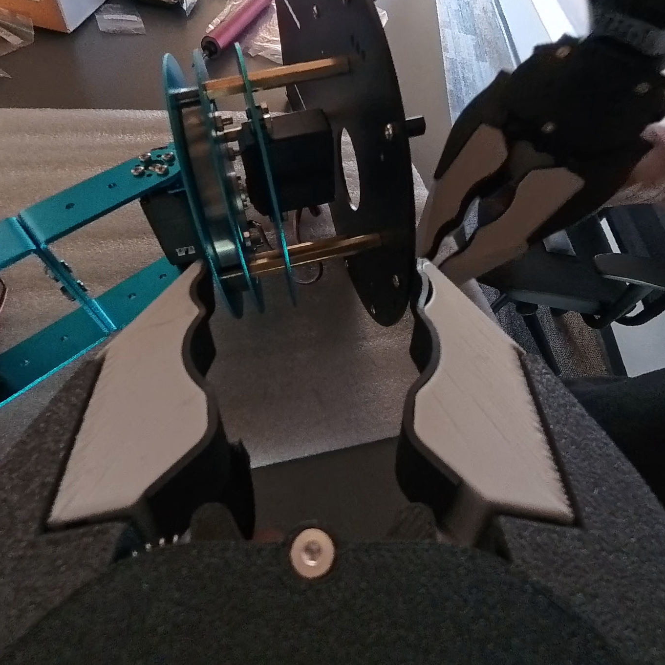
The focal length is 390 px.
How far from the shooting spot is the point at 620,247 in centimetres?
133.8

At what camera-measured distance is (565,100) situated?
202mm

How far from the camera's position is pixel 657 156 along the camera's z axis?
256 mm

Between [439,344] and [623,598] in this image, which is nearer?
[623,598]

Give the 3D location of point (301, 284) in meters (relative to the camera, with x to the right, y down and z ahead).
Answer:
(-0.020, -0.032, 0.247)

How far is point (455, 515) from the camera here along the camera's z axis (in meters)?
0.072

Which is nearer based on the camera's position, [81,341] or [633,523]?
[633,523]

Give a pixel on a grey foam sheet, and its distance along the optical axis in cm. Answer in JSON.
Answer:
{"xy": [50, 155], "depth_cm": 25.4}

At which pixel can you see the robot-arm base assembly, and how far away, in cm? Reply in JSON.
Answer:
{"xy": [287, 180], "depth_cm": 16.2}

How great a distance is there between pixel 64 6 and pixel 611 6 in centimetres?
40.6

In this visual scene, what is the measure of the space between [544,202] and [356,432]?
155mm

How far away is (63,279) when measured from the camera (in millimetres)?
145

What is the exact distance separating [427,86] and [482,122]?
0.233 m

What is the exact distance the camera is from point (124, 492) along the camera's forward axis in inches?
2.51

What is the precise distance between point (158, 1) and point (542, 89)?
0.409 metres

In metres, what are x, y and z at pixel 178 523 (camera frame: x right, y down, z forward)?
(-0.027, 0.032, 0.070)

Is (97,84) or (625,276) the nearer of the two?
(97,84)

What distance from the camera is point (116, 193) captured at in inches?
5.64

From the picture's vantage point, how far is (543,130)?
0.206 metres
